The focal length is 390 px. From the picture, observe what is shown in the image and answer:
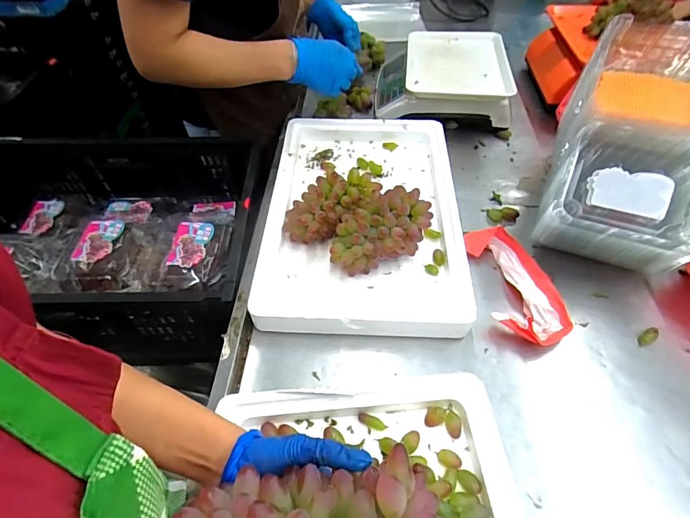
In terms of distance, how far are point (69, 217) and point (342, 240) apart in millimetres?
623

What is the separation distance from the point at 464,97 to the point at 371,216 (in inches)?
17.51

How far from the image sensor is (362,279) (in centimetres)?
55.7

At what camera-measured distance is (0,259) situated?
0.545 feet

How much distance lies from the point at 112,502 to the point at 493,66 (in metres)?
0.898

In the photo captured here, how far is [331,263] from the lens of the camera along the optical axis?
56.0cm

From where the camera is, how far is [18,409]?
0.146 metres

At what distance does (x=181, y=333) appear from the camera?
2.048 ft

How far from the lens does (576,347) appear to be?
515mm

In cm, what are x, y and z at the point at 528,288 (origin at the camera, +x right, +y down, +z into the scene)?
(26.0, 4.2, 55.3)

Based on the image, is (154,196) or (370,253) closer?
(370,253)

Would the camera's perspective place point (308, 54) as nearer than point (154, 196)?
Yes

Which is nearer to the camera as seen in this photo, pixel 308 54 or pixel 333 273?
pixel 333 273

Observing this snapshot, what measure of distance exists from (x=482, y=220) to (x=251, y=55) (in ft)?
1.492

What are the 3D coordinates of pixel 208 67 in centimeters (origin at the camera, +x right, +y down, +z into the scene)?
(-19.5, -27.4, 55.9)

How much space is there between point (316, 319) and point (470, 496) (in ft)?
0.810

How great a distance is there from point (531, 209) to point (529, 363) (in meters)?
0.290

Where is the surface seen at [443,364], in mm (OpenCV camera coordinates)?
(126, 135, 502)

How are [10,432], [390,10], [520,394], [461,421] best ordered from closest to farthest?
[10,432], [461,421], [520,394], [390,10]

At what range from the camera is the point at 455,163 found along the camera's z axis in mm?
748

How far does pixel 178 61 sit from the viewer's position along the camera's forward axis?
1.821 feet

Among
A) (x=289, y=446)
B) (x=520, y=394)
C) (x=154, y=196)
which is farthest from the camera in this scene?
(x=154, y=196)

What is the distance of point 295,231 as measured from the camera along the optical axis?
564mm
